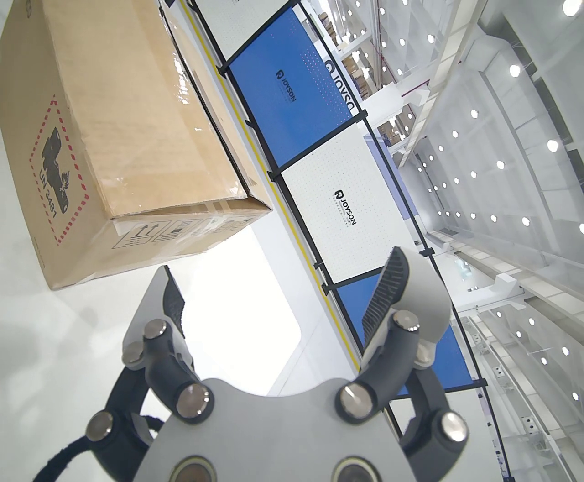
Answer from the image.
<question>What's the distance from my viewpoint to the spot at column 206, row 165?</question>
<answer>The camera is 0.204 m from the spot at column 206, row 165.</answer>
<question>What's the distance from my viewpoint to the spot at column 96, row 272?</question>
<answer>The camera is 0.221 m from the spot at column 96, row 272.</answer>
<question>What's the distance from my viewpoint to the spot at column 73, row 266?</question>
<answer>The camera is 0.183 m from the spot at column 73, row 266.</answer>
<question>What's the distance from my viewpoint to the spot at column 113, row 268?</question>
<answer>The camera is 0.233 m from the spot at column 113, row 268.</answer>
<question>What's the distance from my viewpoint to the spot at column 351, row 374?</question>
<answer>The camera is 2.244 m from the spot at column 351, row 374.</answer>
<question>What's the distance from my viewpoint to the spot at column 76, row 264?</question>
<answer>The camera is 0.180 m from the spot at column 76, row 264.</answer>
